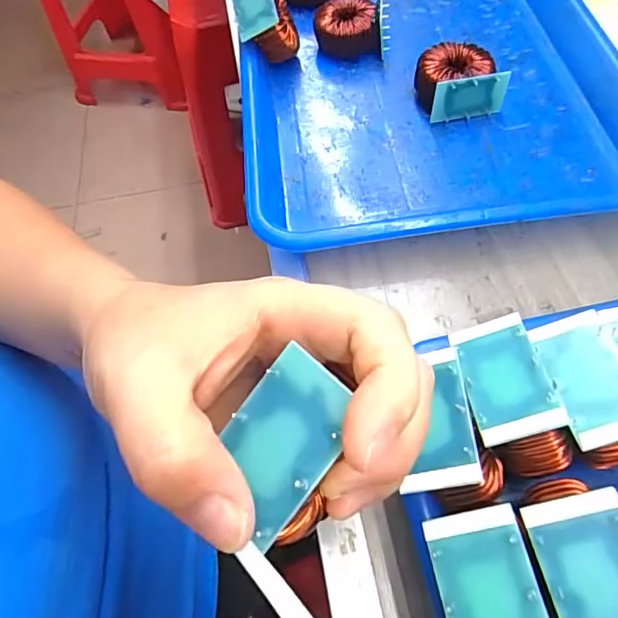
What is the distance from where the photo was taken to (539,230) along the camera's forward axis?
0.289 metres

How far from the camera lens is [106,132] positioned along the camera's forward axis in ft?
5.110

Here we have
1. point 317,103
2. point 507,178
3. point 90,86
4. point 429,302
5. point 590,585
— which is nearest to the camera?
point 590,585

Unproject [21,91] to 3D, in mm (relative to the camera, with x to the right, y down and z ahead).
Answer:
(-945, -720, 1617)

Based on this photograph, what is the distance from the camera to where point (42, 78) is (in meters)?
1.577

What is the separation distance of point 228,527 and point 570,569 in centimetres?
11.3

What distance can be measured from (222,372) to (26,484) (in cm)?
14.3

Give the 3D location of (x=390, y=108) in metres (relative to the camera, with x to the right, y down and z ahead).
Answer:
(0.058, -0.143, 0.344)

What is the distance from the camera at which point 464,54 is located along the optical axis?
1.068ft

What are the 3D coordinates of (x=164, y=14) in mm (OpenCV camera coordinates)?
(-368, -750, 1226)

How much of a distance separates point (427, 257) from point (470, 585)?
6.61 inches

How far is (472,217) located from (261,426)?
0.178 m

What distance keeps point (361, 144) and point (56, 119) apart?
5.249 ft

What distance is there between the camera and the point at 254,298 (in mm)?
153

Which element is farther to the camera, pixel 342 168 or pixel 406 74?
pixel 406 74

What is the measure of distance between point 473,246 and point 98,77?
4.756 feet

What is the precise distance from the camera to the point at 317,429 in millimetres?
133

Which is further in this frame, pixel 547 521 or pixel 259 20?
pixel 259 20

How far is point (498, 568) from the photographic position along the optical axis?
16.6cm

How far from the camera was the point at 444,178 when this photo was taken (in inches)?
12.12

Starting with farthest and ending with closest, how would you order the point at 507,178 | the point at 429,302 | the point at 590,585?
the point at 507,178, the point at 429,302, the point at 590,585

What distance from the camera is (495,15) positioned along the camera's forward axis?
0.383m
